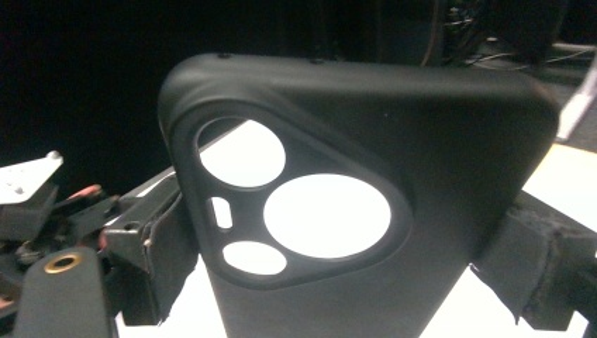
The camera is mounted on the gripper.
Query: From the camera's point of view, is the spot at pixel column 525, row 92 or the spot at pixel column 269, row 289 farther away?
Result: the spot at pixel column 269, row 289
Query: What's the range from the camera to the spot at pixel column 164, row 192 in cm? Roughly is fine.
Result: about 8 centimeters
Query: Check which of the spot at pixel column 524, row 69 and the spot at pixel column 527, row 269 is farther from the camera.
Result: the spot at pixel column 524, row 69
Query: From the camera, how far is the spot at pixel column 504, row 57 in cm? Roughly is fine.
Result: about 171 centimeters
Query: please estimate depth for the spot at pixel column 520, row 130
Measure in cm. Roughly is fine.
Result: about 6 centimeters
